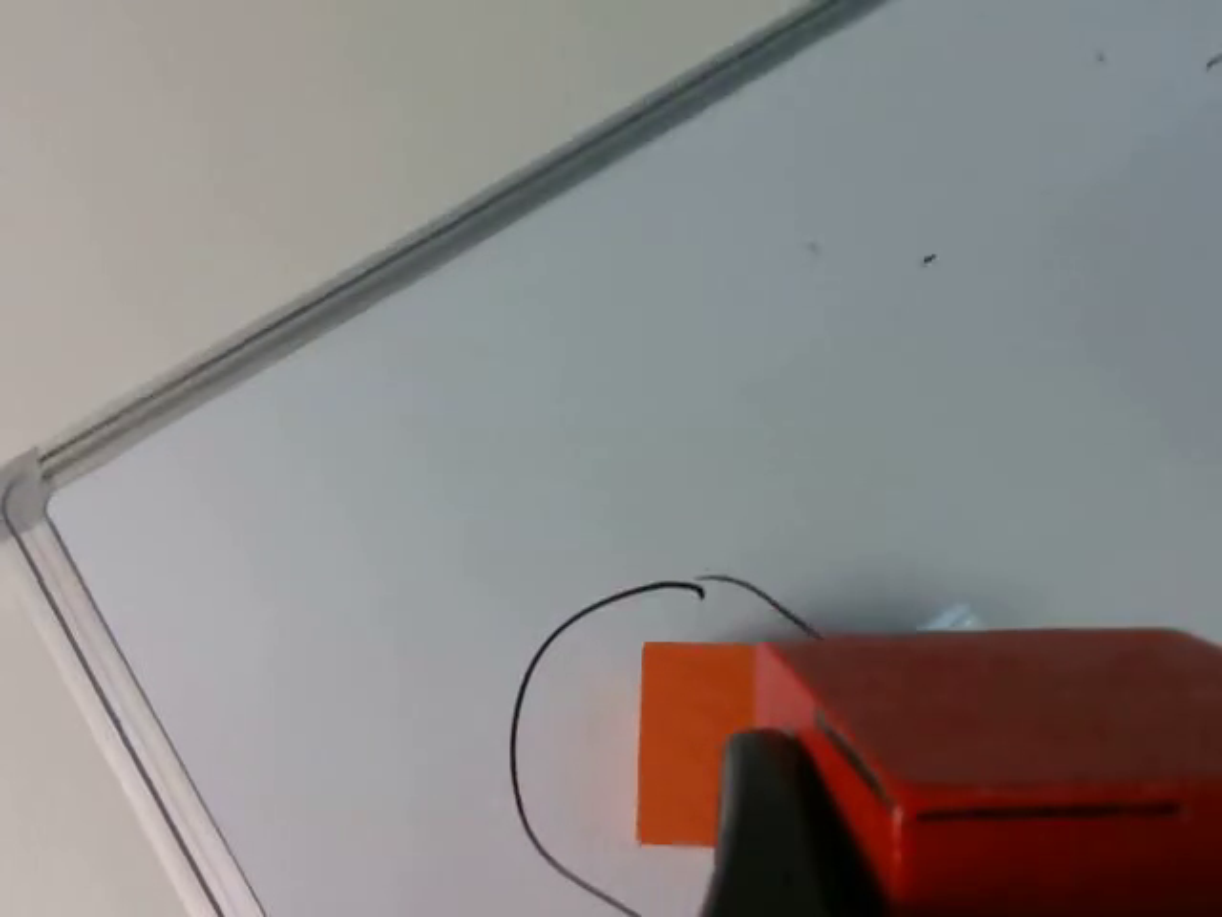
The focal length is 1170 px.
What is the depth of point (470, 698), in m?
0.346
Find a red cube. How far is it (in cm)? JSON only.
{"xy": [1012, 755], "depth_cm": 10.2}
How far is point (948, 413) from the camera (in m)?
0.376
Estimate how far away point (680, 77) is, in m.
0.437
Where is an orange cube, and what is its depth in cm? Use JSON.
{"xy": [688, 747], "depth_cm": 28.2}
